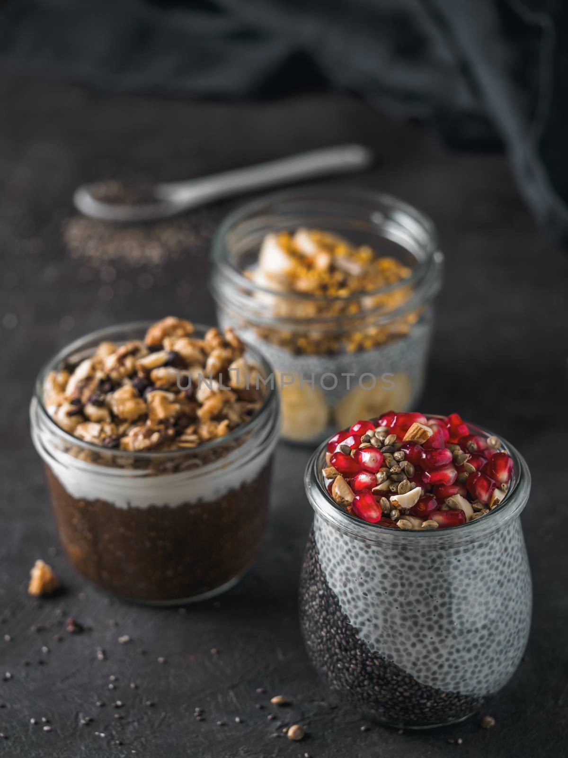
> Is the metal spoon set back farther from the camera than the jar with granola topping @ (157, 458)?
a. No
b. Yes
b
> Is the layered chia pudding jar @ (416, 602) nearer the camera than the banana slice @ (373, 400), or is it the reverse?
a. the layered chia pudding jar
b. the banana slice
a
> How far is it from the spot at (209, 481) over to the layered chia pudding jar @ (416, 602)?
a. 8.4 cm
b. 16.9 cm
a
